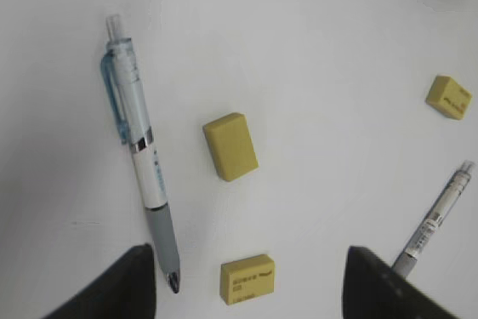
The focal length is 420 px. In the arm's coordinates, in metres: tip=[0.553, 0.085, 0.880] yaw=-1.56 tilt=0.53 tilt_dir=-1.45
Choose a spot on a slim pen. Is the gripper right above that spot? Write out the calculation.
Slim pen: pixel (142, 162)
Going straight down, the gripper lands at: (140, 173)
Offset right in the picture ≈ 0.001 m
Offset up in the picture ≈ 0.005 m
Picture right, in the arm's axes = (cos(yaw), sin(yaw)) = (cos(-1.56), sin(-1.56)) = (0.011, -1.000)
Picture up, in the arm's axes = (-sin(yaw), cos(yaw)) = (1.000, 0.011)
Move = offset right × picture right + offset up × picture up = 0.001 × (0.011, -1.000) + 0.005 × (1.000, 0.011) = (0.005, -0.001) m
New position = tip + move = (0.553, 0.085) + (0.005, -0.001) = (0.558, 0.084) m
Length of the move = √(0.005² + (-0.001)²) = 0.005 m
Lined up (within 0.02 m)? 0.005 < 0.02, so yes
